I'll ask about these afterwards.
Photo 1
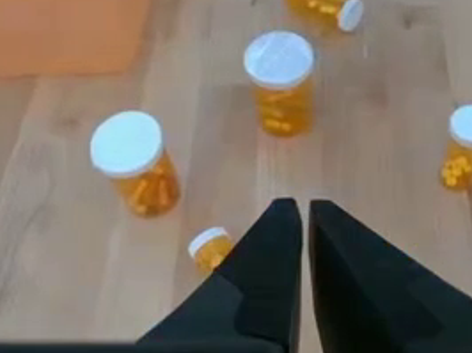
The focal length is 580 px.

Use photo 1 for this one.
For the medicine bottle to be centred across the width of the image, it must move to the right.
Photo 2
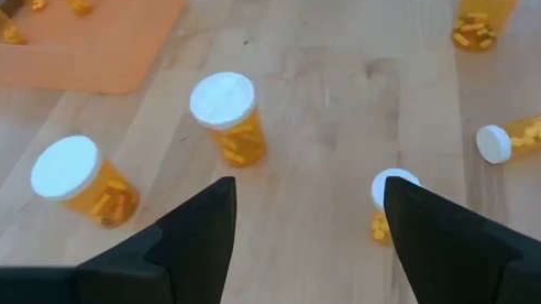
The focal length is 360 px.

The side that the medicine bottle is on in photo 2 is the left.
